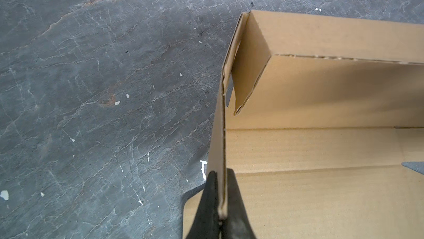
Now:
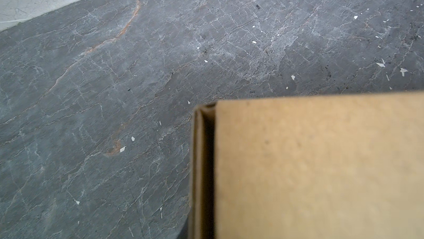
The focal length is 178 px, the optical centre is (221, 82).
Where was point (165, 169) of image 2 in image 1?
[154, 125]
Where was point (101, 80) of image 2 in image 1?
[99, 36]
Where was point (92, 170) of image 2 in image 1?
[87, 116]
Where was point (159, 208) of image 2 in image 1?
[147, 154]
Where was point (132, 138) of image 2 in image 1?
[127, 95]
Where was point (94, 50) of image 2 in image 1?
[93, 5]
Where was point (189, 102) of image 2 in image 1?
[181, 74]
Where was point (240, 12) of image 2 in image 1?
[236, 4]
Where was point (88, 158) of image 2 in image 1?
[84, 105]
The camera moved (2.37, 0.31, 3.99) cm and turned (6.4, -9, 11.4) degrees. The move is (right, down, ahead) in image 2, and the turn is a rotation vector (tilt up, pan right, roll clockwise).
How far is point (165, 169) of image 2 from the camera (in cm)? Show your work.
Match in image 1: (154, 125)
Lens distortion: small, but non-square pixels can throw off triangulation
Estimated depth ≈ 18.5 cm
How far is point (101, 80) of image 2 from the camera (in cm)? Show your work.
Match in image 1: (99, 36)
Lens distortion: small
Without the rotation = (99, 36) rotated by (-6.4, 9, -11.4) degrees = (134, 79)
Shift in x = 134 - 101 = 33 px
Pixels from centre = 134 - 221 = -87 px
Depth = (focal length * move right - pixels from centre * move ahead) / shift = (178 * 2.37 - (-87) * 3.99) / 33 = (421.86 - (-347.13)) / 33 = 768.99 / 33 = 23.3 cm
